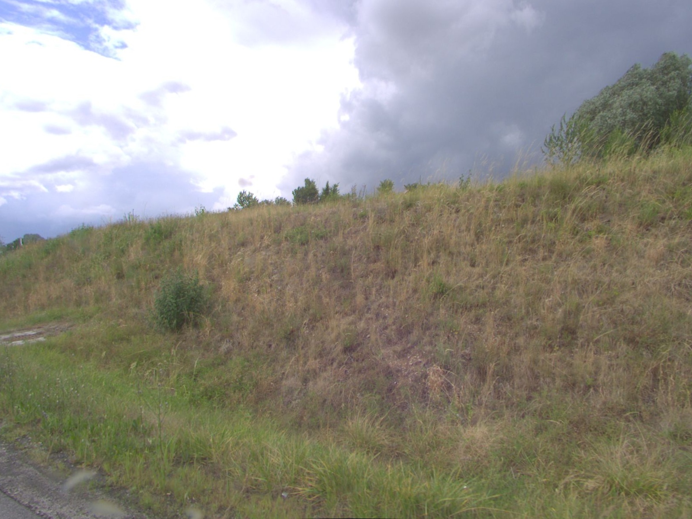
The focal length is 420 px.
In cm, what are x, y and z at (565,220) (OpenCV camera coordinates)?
(382, -65, 736)

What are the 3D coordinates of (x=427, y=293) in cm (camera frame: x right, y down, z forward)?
(133, 53, 684)

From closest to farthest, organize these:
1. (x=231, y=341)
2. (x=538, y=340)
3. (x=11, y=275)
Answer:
(x=538, y=340) → (x=231, y=341) → (x=11, y=275)

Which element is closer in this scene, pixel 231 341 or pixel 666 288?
pixel 666 288

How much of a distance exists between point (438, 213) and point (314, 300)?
3.19m

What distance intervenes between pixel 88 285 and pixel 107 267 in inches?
47.0

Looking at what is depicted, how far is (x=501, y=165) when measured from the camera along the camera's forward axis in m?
9.07

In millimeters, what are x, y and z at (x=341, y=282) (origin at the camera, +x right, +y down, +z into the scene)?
(-88, 421, 8086)

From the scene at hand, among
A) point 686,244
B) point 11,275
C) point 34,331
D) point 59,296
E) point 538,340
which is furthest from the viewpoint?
point 11,275

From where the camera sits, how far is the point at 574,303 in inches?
223

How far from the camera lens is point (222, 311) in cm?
873

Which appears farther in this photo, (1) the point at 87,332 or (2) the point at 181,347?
(1) the point at 87,332

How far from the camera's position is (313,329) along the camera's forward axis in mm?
7220

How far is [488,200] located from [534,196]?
87cm

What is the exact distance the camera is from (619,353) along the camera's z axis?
16.5 feet

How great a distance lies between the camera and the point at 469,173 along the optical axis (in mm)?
11440

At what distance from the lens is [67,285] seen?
43.4 feet

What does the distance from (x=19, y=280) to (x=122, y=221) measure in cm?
481

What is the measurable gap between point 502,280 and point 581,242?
1.45 metres

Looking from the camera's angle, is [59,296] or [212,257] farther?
[59,296]

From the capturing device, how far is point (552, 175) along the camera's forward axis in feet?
29.7

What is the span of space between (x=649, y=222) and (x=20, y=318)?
48.0 ft

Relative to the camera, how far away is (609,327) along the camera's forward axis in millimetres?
5382
